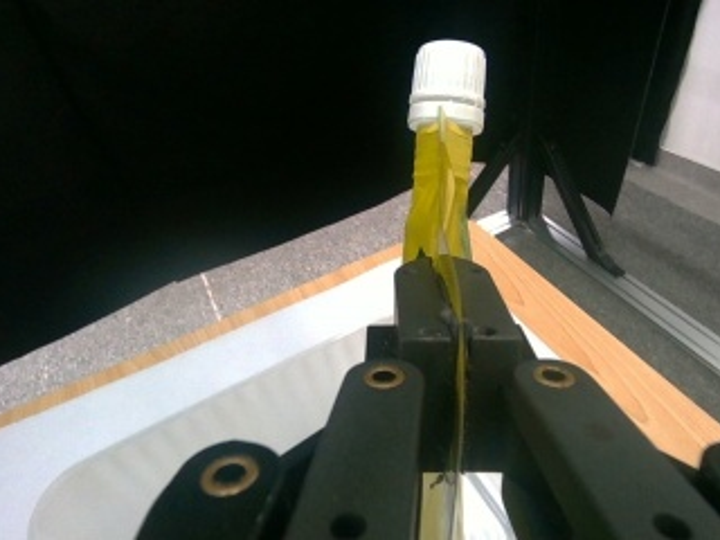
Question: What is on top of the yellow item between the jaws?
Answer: A white ridged cap is on top of it.

Question: Work out how far the white cap at (444, 82) is from the camera's viewpoint. Give it in cm. Tell me briefly.
Answer: Estimated at 12.1 cm.

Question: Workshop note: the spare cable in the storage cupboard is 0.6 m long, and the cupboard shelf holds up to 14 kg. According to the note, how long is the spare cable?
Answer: The spare cable is 0.6 m long.

Question: In three-dimensional space, how far apart are the white cap at (444, 82) and the surface at (140, 280) (cm)? Tell me briefly.
Answer: Roughly 131.9 cm in a straight line.

Question: Tell me the distance between the camera and the surface at (669, 356). Give it in cm. Tell me briefly.
Answer: 109.4 cm or so.

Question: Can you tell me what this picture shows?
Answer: A black gripper holds a crumpled yellow item with a white cap above a wood-edged table, with black curtains behind.

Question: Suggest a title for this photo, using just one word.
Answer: Grip

Question: Depth of the surface at (601, 39) from the viewer (cm)? Tell me briefly.
Answer: Somewhere near 105.2 cm.

